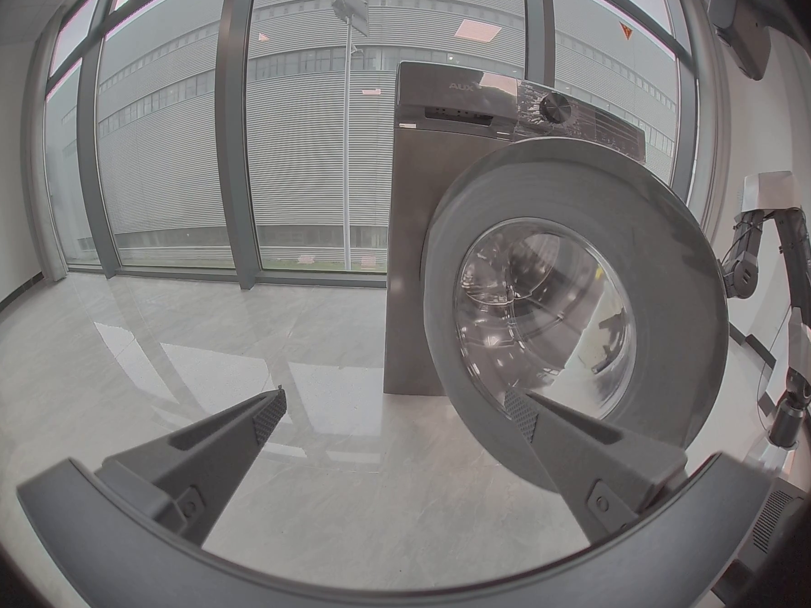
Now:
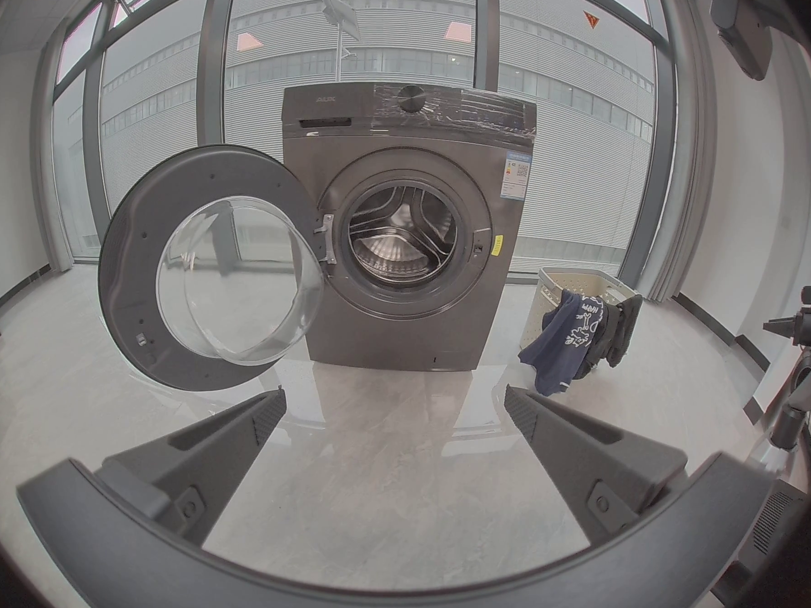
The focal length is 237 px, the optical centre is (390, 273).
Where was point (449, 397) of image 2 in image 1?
hidden
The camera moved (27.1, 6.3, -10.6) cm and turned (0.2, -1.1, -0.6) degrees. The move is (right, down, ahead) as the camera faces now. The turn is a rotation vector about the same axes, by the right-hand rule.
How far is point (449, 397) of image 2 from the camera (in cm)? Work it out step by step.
Same point in image 1: hidden, so can't triangulate
Depth by eye ≈ 69.9 cm
